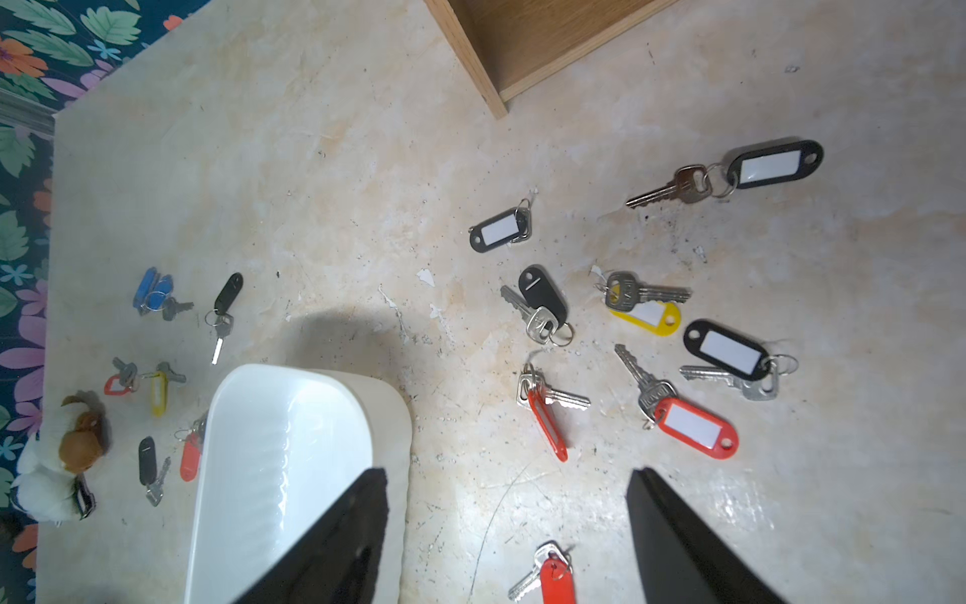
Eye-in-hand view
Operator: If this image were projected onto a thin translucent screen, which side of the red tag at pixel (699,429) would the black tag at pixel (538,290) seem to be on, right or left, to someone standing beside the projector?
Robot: left
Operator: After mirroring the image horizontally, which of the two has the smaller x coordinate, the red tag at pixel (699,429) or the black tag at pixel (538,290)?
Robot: the red tag
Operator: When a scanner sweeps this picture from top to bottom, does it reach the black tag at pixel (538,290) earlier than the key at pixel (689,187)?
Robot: no
